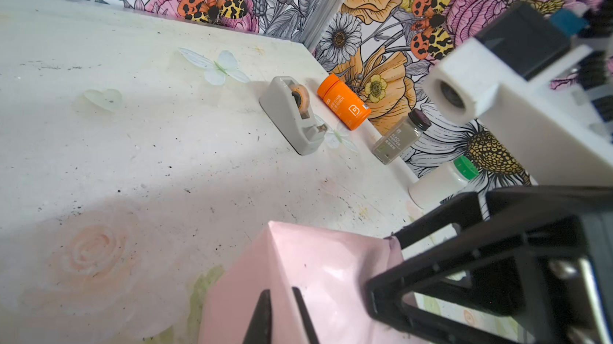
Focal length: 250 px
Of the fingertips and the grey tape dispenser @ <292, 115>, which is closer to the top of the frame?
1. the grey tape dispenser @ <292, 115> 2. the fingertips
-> 1
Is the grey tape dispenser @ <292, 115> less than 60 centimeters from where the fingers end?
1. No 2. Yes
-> 2
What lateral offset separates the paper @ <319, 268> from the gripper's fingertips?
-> right: 1.8 centimeters
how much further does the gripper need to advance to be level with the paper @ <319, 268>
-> 2.0 centimeters
